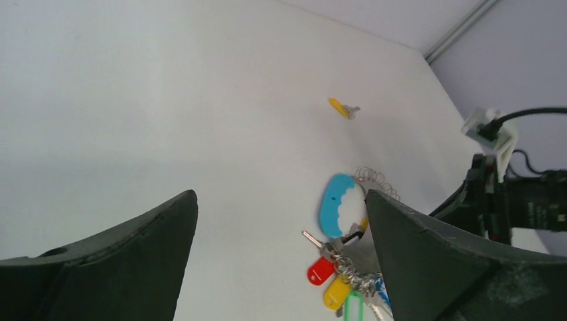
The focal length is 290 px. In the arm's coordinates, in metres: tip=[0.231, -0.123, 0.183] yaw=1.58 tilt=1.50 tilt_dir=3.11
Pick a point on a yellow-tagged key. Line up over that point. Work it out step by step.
Yellow-tagged key: at (335, 295)
Where the gripper would land: (202, 273)
Gap right in the image ≈ 0.154 m
Gap up in the image ≈ -0.009 m
Image right, in the arm's axes = (cos(yaw), sin(yaw)) = (cos(1.58), sin(1.58)) = (-0.009, 1.000)
Image up, in the arm's axes = (-sin(yaw), cos(yaw)) = (-1.000, -0.009)
Move = gap right × image right + gap up × image up = 0.154 × (-0.009, 1.000) + (-0.009) × (-1.000, -0.009) = (0.008, 0.154) m
New position = tip + move = (0.231, -0.123) + (0.008, 0.154) = (0.239, 0.031) m
Distance to move = √(0.008² + 0.154²) = 0.154 m
Lined up before moving (within 0.02 m)? 0.154 ≥ 0.02, so no
